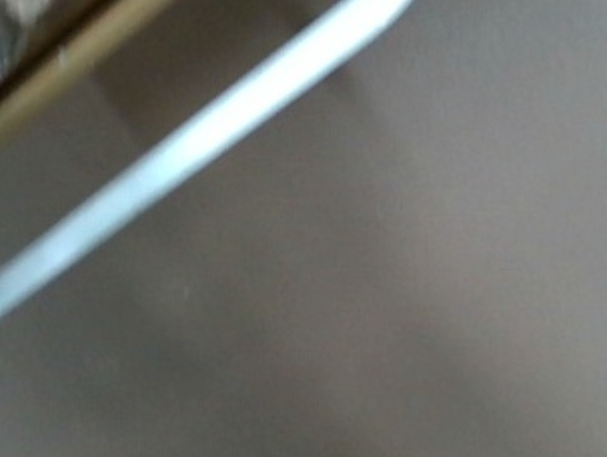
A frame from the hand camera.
dist pixel (x=85, y=27) to pixel (x=39, y=155)? Use cm.
Answer:
19.2
dist pixel (x=309, y=261) to pixel (x=471, y=9)? Use cm.
Answer:
11.1
dist pixel (x=429, y=31) to pixel (x=333, y=231)? Use cm.
Answer:
8.2
